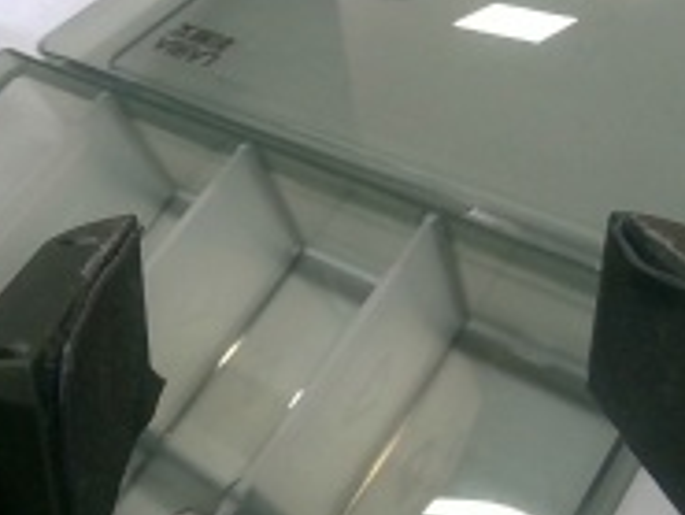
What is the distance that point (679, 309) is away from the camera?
0.275ft

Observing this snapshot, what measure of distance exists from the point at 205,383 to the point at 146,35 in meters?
0.149

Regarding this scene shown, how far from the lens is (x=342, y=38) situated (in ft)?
0.846

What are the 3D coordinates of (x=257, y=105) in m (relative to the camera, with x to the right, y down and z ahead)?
(-0.027, -0.047, 0.251)

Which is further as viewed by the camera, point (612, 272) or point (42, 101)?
point (42, 101)

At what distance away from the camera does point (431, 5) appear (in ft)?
0.837

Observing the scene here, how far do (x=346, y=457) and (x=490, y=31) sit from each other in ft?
0.460

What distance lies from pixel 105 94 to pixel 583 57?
0.129 metres

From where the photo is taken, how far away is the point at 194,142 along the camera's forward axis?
21.8cm

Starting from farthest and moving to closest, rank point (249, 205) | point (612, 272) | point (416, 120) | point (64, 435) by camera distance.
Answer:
1. point (416, 120)
2. point (249, 205)
3. point (612, 272)
4. point (64, 435)

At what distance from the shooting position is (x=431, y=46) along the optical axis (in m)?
0.245

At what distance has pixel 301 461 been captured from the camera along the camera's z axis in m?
0.146

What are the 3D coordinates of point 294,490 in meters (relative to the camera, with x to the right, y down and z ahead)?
(-0.009, 0.043, 0.148)

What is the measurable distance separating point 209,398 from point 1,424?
12.6 cm

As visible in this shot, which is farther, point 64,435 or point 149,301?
point 149,301

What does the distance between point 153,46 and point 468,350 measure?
0.168 m

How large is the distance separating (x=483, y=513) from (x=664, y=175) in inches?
3.67

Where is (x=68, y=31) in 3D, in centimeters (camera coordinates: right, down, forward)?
(-10.3, -8.5, 30.3)

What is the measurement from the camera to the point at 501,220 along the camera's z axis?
202 mm

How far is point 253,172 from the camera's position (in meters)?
0.183

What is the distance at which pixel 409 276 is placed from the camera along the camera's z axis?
0.509 ft

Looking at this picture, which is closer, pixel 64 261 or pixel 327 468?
pixel 64 261

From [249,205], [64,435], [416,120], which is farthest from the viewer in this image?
[416,120]
